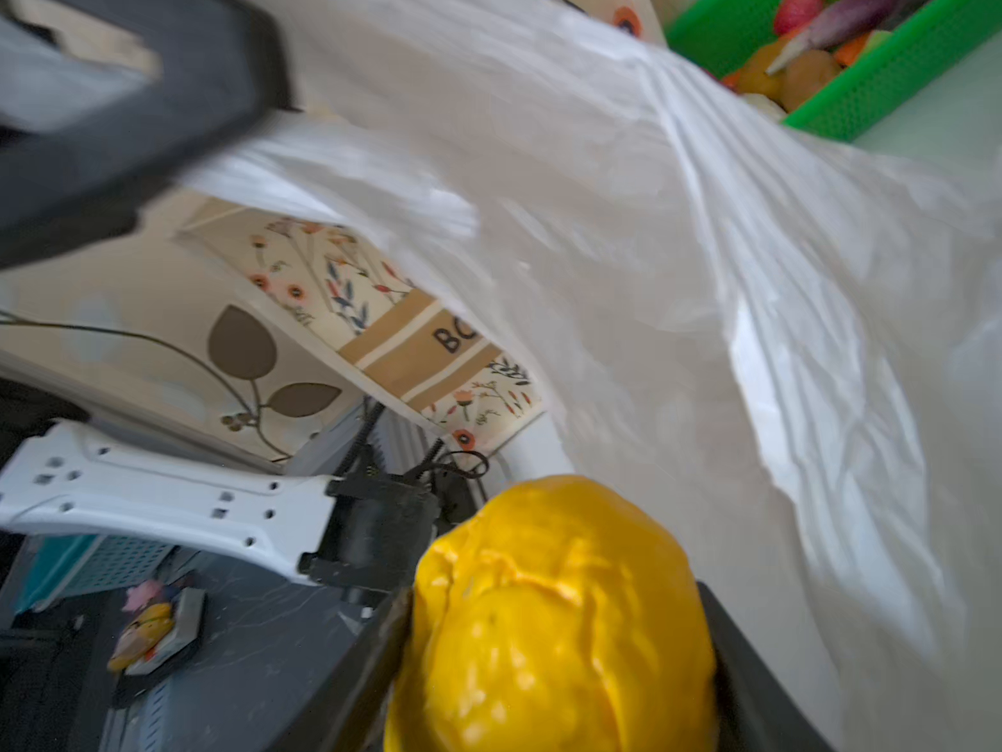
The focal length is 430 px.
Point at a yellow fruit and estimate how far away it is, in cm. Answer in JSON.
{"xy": [559, 660], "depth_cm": 5.7}
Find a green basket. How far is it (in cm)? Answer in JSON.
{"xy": [722, 29], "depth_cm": 52.1}
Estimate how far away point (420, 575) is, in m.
0.08
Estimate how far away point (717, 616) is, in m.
0.07
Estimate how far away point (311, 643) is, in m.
0.45
